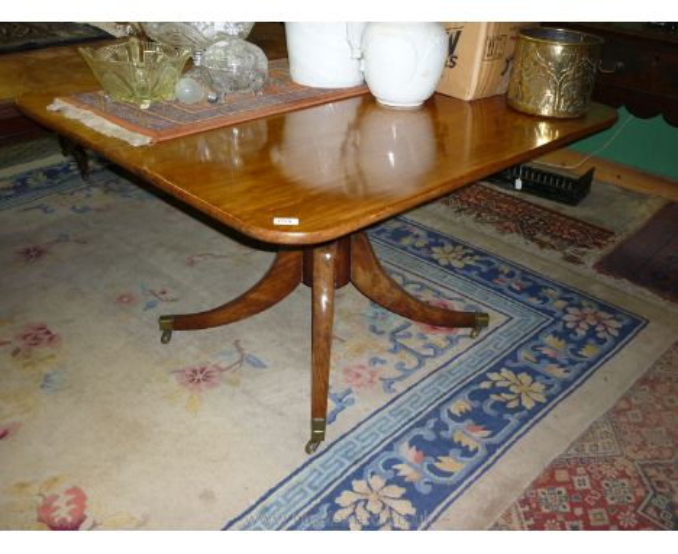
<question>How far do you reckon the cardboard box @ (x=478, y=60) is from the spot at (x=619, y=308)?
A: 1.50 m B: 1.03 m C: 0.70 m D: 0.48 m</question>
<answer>B</answer>
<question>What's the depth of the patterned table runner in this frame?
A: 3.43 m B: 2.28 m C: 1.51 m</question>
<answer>B</answer>
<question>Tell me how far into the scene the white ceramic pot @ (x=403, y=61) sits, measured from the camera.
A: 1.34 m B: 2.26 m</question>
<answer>B</answer>
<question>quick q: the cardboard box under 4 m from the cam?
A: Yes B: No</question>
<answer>A</answer>
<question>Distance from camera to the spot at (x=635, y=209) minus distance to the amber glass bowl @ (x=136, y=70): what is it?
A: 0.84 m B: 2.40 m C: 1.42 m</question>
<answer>C</answer>
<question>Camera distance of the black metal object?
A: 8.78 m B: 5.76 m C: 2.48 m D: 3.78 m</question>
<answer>D</answer>
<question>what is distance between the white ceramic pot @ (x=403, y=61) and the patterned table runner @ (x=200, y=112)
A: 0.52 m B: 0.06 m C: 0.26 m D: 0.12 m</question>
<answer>A</answer>
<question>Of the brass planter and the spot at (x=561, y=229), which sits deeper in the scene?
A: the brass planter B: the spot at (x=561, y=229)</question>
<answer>B</answer>
